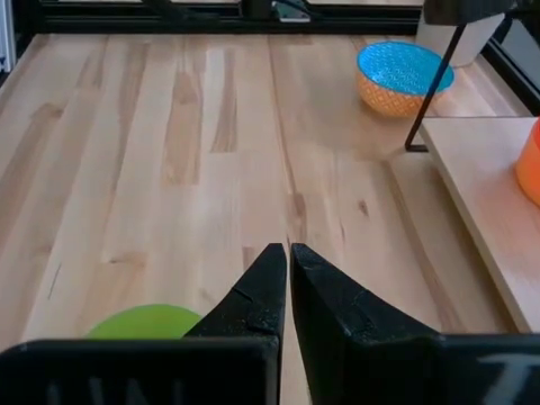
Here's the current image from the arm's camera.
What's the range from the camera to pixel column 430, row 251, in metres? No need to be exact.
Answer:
~0.36 metres
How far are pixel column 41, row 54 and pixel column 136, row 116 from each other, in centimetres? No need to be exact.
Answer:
~22 centimetres
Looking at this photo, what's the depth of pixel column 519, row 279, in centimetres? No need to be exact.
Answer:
~29 centimetres
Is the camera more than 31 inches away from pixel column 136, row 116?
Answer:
no
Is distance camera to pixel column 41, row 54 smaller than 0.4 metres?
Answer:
no
